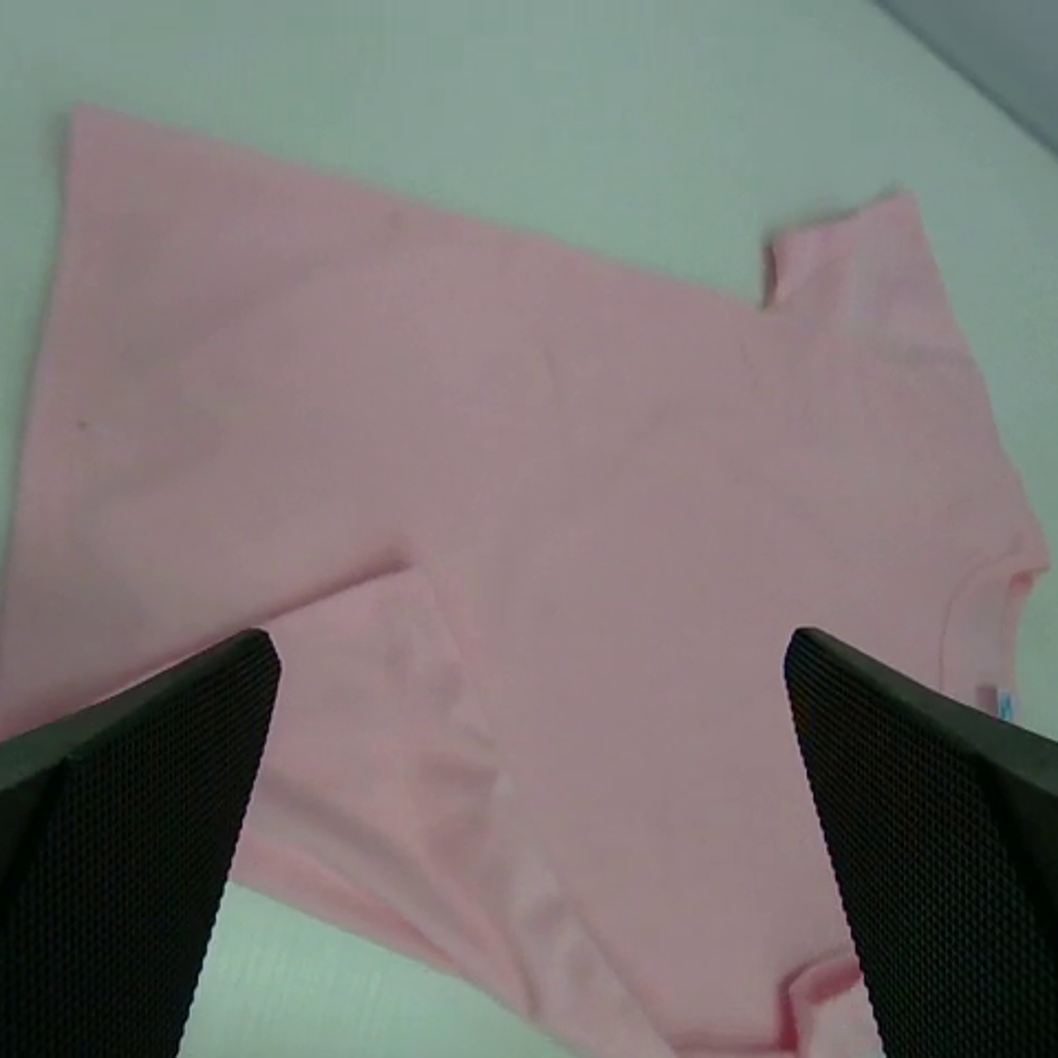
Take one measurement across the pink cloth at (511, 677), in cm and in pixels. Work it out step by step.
Real span ≈ 35.7 cm
Endpoints: (477, 983), (559, 247)
Apparent span = √((559 − 477)² + (983 − 247)²) = 741 px
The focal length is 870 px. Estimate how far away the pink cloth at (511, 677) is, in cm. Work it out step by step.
Depth = focal length × real span / apparent span = 870 × 35.7 / 741 = 41.9 cm
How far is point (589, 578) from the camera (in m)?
0.433
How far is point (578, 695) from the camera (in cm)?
42.3
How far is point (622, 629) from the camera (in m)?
0.438
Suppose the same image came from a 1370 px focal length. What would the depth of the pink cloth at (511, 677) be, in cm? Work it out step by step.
Depth = focal length × real span / apparent span = 1370 × 35.7 / 741 = 66.0 cm
